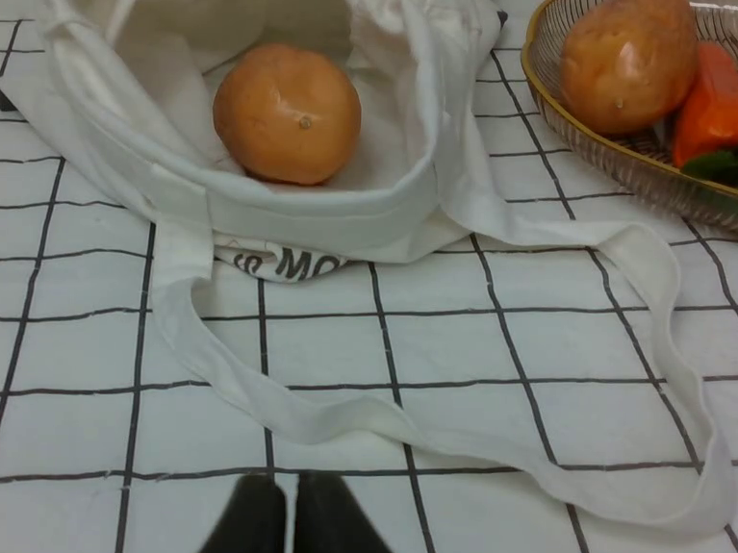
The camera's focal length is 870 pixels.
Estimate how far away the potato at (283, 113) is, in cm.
38.5
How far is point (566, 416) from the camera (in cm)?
31.1
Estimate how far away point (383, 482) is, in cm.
28.9
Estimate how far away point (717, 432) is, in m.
0.290
